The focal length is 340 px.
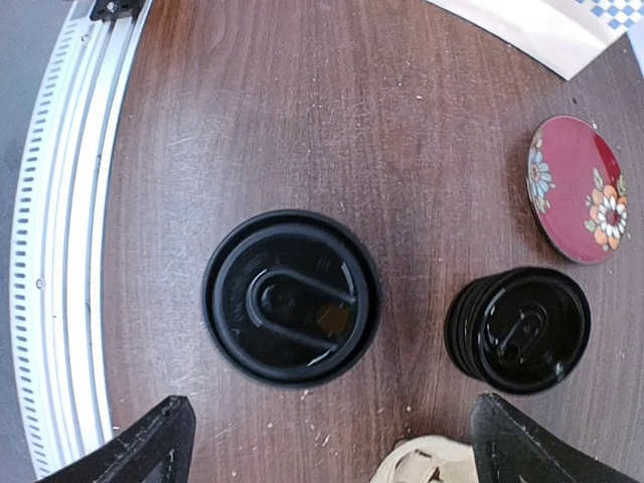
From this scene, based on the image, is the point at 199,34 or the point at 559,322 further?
the point at 199,34

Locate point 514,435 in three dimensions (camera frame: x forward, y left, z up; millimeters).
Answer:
(70, -49, -51)

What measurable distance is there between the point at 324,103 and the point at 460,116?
0.425 ft

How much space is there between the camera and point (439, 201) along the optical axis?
284mm

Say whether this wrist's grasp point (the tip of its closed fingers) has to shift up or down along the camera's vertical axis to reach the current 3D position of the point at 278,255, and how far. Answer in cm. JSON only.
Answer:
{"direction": "up", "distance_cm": 4.7}

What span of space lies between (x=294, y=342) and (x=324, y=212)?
0.479 ft

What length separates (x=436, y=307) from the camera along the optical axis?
0.903ft

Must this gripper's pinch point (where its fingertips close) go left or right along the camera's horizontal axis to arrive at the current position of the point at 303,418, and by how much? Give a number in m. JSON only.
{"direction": "left", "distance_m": 0.021}

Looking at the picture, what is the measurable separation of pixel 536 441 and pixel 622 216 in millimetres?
364

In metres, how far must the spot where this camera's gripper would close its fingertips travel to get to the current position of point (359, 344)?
0.064

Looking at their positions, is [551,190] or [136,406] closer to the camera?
[136,406]

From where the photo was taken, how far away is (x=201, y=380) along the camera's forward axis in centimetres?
25.7

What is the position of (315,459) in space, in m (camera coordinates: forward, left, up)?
(0.256, 0.010, -0.192)

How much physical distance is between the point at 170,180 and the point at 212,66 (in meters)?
0.117

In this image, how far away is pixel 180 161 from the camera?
0.274 metres

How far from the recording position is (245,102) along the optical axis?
28.3 cm

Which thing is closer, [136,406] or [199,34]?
[136,406]

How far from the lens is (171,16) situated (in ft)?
0.947

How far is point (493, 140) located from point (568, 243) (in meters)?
0.125

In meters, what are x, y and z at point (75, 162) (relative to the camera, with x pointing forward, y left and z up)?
(0.266, 0.246, 0.075)

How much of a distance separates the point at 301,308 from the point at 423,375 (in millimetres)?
174

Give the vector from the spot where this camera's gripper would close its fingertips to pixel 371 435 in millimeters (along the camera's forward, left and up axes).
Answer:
(169, -37, -115)

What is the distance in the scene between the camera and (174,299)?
262 mm

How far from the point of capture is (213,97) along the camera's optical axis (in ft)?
0.923

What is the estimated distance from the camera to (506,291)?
0.643ft
